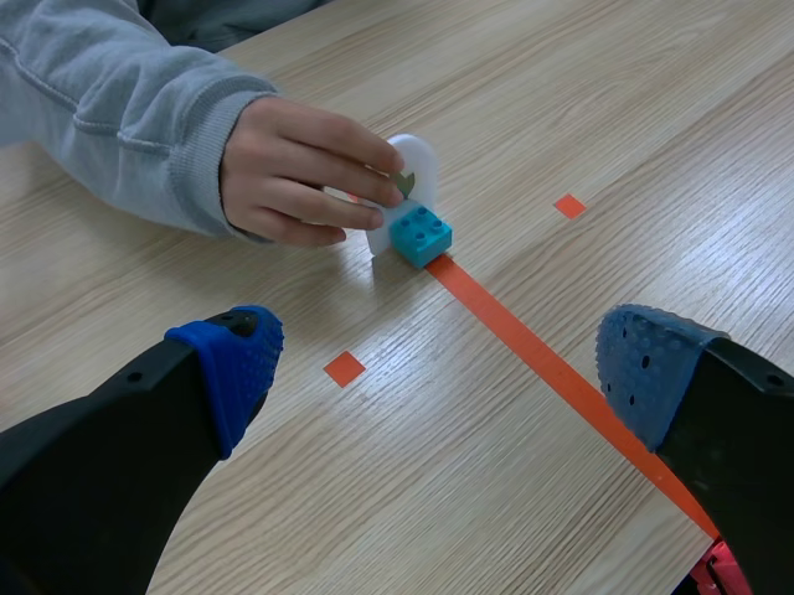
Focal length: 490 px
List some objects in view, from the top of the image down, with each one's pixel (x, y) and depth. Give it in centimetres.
red object: [568, 205], 38.4 cm
teal toy brick: [419, 236], 34.4 cm
red object: [345, 367], 32.0 cm
red object: [570, 384], 30.6 cm

